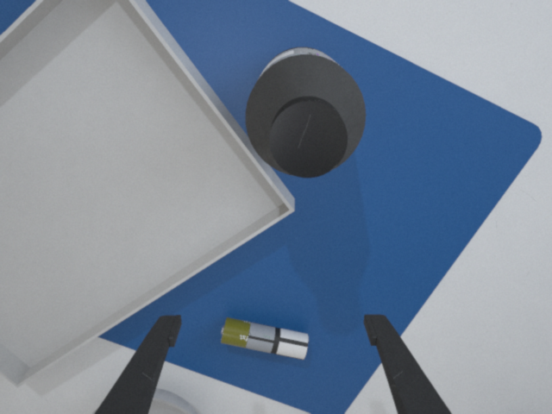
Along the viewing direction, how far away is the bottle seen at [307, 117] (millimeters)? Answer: Roughly 157 millimeters.
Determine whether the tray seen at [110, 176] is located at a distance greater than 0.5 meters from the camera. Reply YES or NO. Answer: NO
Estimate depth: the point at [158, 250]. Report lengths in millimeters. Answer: That's 329 millimeters.
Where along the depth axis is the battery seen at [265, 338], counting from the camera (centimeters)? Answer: About 34.0 centimeters from the camera.
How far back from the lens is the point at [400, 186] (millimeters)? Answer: 304 millimeters from the camera.
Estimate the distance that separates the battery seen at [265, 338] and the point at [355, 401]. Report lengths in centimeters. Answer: ~12.2 centimeters
